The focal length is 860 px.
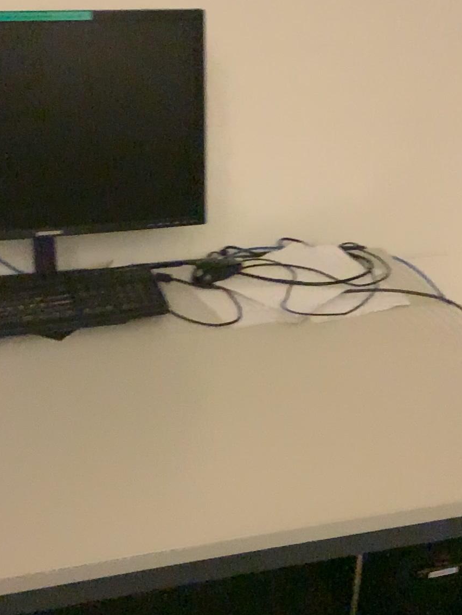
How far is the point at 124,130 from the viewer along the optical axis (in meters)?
1.44

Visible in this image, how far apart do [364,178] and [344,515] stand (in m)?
1.00

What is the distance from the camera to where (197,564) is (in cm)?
102

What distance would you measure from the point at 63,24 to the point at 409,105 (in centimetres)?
82

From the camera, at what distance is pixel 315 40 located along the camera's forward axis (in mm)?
1731

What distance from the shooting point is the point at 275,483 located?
1.12 metres

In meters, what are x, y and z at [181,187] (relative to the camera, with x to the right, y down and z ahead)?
(-0.09, -0.21, 1.50)

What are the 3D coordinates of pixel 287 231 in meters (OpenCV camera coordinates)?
(0.12, -0.17, 1.90)

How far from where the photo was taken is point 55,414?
124 centimetres

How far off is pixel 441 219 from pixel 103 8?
0.92m

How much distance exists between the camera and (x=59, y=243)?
176 centimetres

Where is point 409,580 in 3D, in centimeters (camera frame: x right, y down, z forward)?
(35, 54, 173)

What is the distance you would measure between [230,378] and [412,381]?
11.3 inches

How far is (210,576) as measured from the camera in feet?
3.43

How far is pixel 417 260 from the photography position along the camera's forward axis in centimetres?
204

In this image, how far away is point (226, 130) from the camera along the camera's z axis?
5.79 feet
